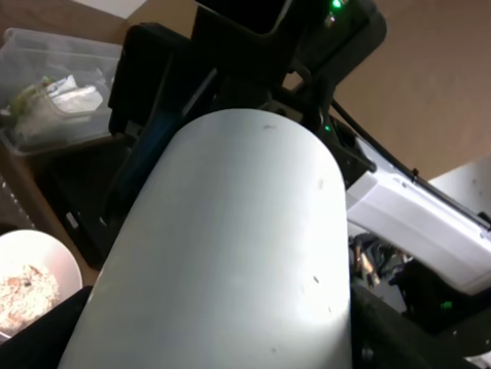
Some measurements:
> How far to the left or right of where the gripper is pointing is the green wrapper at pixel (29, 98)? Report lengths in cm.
Left 24.6 cm.
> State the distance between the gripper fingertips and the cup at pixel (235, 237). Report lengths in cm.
Roughly 3.0 cm.
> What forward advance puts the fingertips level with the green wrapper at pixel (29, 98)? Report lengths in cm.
Roughly 37.0 cm.
